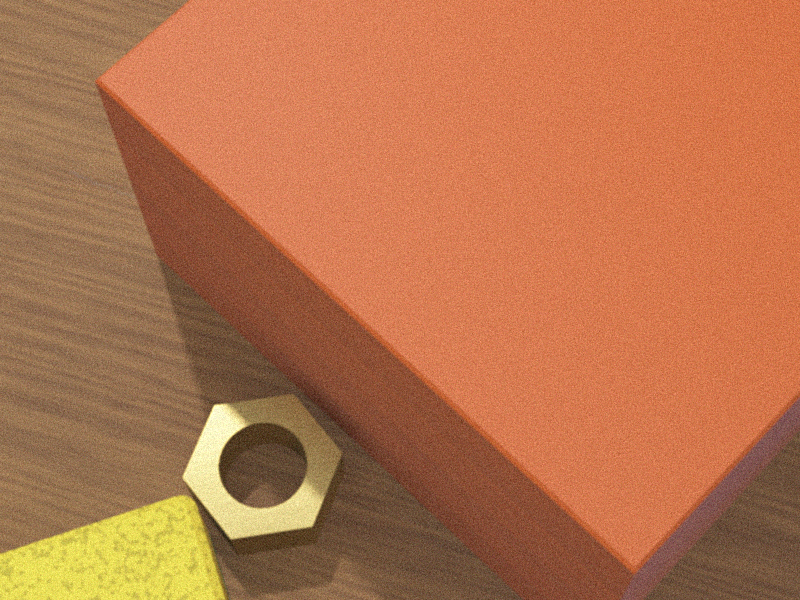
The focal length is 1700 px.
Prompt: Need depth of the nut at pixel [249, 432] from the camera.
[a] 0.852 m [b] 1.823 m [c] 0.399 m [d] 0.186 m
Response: [c]

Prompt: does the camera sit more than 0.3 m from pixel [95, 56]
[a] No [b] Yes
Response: [b]

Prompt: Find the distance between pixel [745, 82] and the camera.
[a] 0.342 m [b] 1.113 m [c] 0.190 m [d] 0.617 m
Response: [a]

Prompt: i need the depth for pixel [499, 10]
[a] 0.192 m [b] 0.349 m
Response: [b]

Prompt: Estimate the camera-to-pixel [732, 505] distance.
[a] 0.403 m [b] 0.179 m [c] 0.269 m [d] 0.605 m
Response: [a]

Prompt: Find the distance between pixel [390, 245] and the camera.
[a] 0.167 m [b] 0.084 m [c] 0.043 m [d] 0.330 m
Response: [d]

